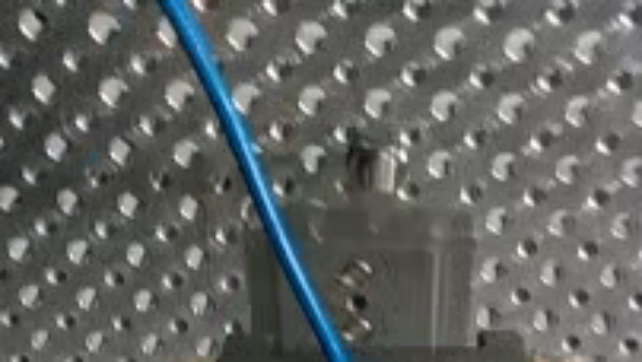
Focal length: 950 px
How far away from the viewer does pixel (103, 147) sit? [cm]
Approx. 27.8 centimeters.
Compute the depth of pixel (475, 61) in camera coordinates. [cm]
Approx. 25.4 centimeters.
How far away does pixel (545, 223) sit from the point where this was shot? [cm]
Approx. 27.8 centimeters.
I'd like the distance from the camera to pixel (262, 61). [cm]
Approx. 25.9 centimeters.
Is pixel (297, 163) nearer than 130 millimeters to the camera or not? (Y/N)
N.
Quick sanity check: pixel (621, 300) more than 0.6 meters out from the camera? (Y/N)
N.
